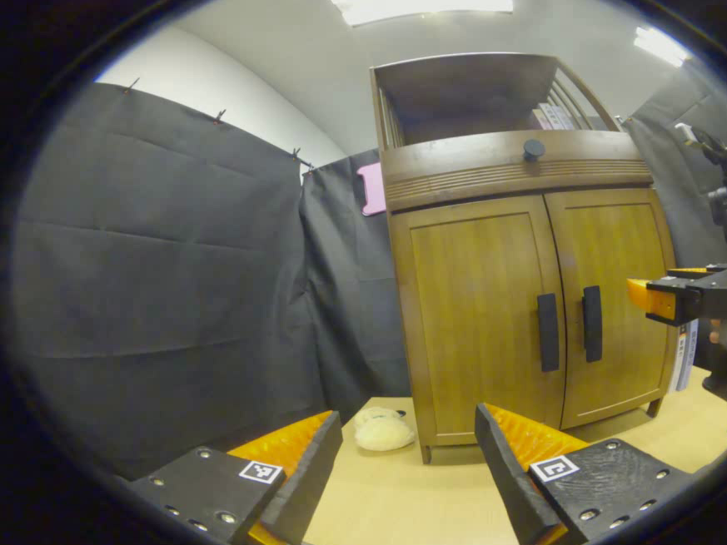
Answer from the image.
Question: Give the depth of the point at (279, 234) relative to the camera.
Options: 1073 millimeters | 1991 millimeters
Answer: 1073 millimeters

Question: How far is the point at (576, 140) from where the picture was taken?
Options: 254 millimeters | 144 millimeters
Answer: 254 millimeters

Question: Need the farther of the point at (584, 284) and the point at (328, 217) from the camera.
Options: the point at (328, 217) | the point at (584, 284)
Answer: the point at (328, 217)

